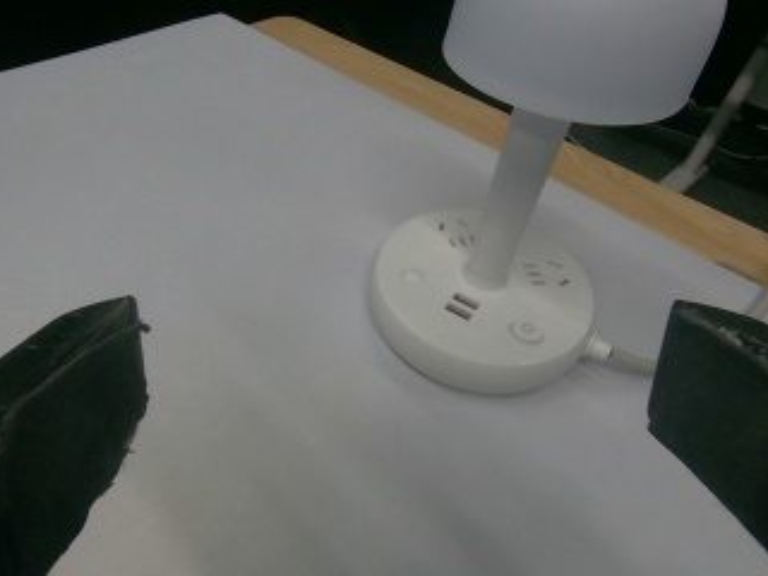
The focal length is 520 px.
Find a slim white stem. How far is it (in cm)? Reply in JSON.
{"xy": [536, 135], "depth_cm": 20.7}
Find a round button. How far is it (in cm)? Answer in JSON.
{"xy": [524, 330], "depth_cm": 25.0}
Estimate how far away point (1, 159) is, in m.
0.367
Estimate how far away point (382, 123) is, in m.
0.433
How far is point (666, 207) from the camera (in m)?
0.415
